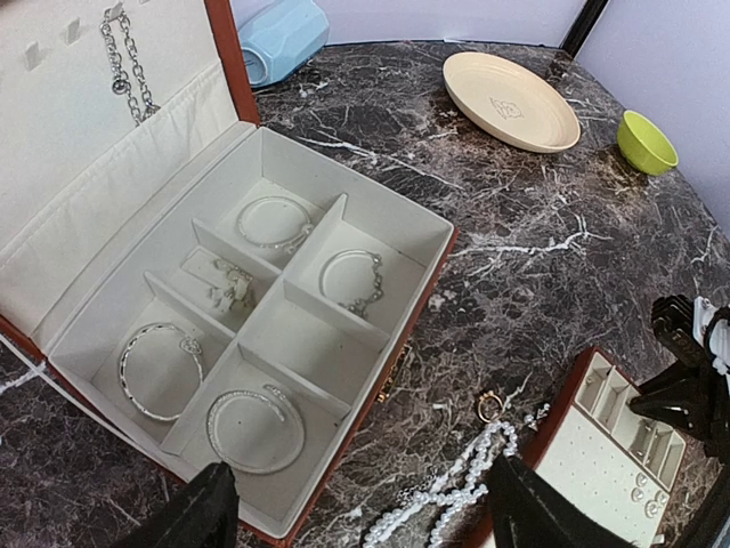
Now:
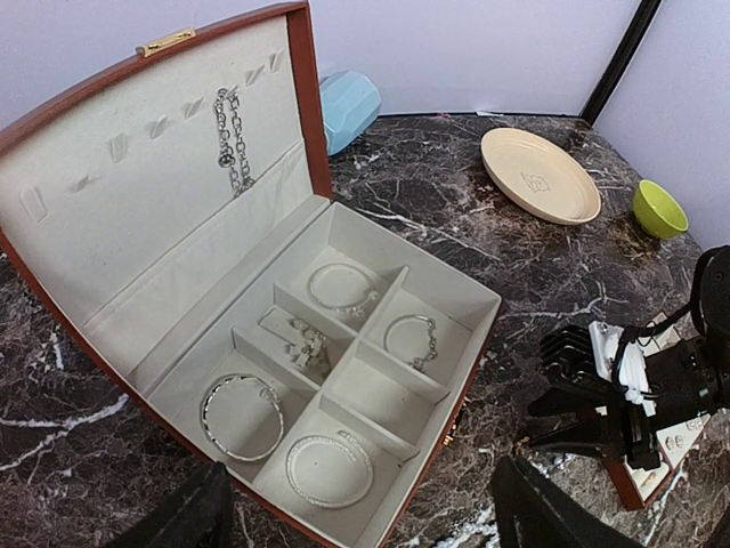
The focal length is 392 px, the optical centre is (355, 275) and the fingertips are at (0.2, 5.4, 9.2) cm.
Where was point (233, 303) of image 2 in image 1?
[138, 244]
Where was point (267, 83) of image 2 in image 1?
[166, 1]
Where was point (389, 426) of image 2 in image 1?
[318, 379]
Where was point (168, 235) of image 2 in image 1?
[59, 174]
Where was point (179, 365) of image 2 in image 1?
[80, 317]
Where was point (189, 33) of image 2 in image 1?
out of view
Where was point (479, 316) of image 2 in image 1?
[432, 249]
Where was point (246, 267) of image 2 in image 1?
[156, 204]
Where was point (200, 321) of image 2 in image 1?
[104, 266]
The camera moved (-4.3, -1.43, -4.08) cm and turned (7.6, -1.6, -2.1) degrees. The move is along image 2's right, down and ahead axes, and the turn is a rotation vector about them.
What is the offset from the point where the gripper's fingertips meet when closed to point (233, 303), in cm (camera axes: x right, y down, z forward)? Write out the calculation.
Same point in image 1: (138, 244)
Lens distortion: too large to triangulate
Depth by eye: about 26.5 cm
Right of the camera: about -8.5 cm
Down from the camera: about 1.9 cm
Offset = (right, down, depth) - fingertips = (-8.5, 1.9, 26.5) - (0.2, 5.4, 9.2) = (-8.7, -3.5, 17.3) cm
Between the fingers? no
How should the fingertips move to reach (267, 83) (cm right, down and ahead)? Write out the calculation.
Same point in image 1: (166, 1)
Lens distortion: too large to triangulate
Depth by eye: about 24.4 cm
Right of the camera: about -6.1 cm
Down from the camera: about -13.2 cm
Offset = (right, down, depth) - fingertips = (-6.1, -13.2, 24.4) - (0.2, 5.4, 9.2) = (-6.3, -18.6, 15.2) cm
Between the fingers? no
